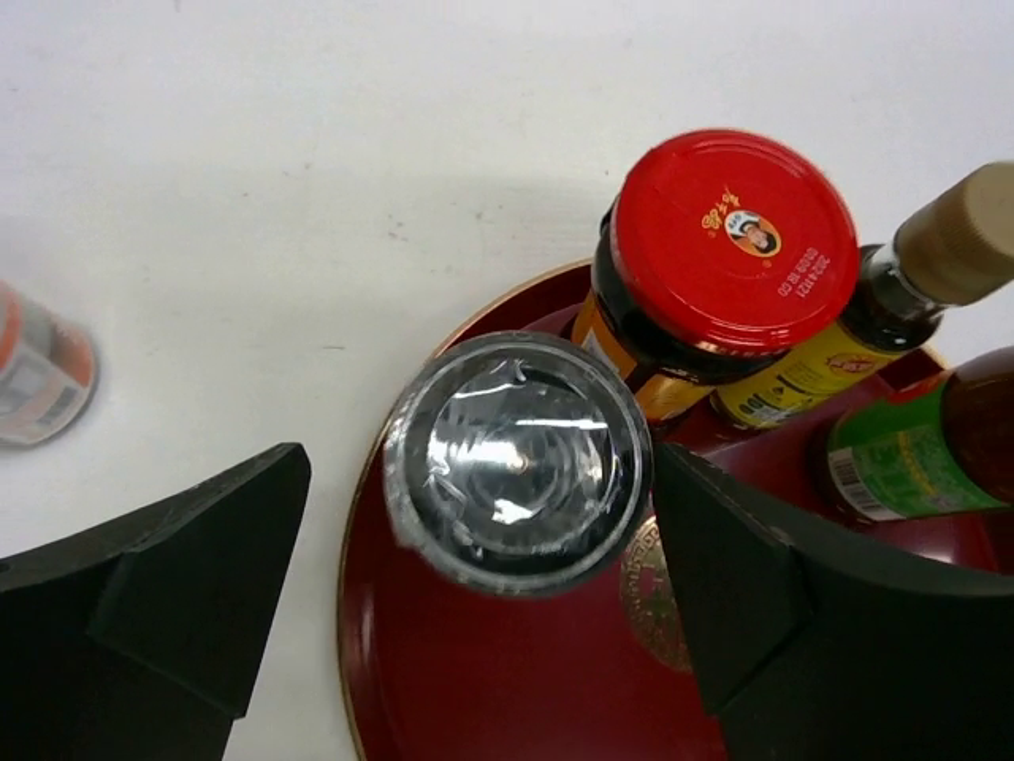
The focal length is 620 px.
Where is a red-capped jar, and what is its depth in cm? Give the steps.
Position in the image: (726, 257)
Edges: (625, 182), (786, 350)
Span in the image = √((786 − 625)² + (350 − 182)²) = 233 px
True span ≈ 6.0 cm
Depth = focal length × true span / span in the image = 620 × 6.0 / 233 = 16.0 cm
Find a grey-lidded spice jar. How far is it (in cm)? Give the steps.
Position in the image: (518, 443)
Edges: (384, 463), (650, 463)
Span in the image = 650 − 384 = 266 px
True span ≈ 6.2 cm
Depth = focal length × true span / span in the image = 620 × 6.2 / 266 = 14.5 cm
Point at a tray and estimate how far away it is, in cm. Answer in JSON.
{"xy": [455, 673], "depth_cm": 24.9}
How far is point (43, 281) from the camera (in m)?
0.29
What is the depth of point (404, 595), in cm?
25.6
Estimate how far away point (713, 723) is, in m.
0.11
